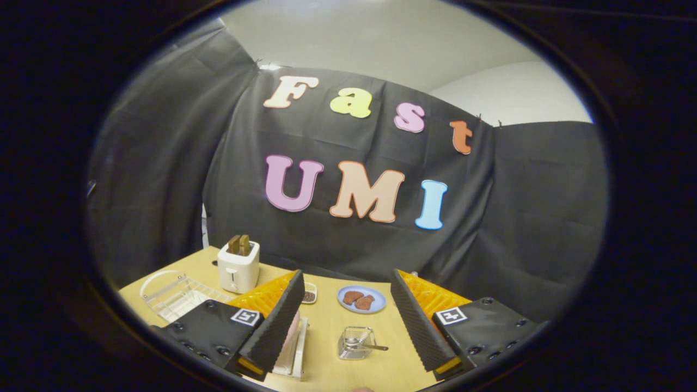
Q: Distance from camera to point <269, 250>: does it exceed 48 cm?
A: yes
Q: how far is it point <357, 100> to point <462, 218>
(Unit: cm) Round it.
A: 103 cm or so.
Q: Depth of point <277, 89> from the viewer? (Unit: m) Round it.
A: I'd say 0.83 m.
